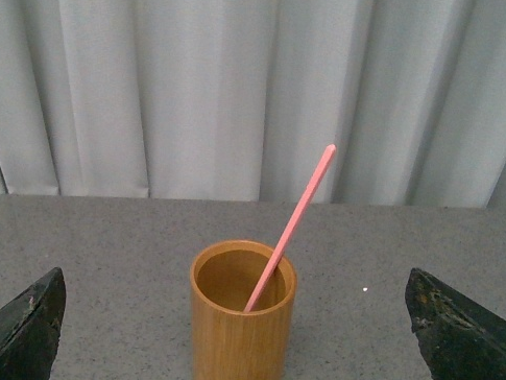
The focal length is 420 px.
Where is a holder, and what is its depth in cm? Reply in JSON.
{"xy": [242, 327], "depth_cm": 29.1}
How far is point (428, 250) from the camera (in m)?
0.538
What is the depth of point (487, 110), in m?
0.570
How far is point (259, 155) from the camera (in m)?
0.614
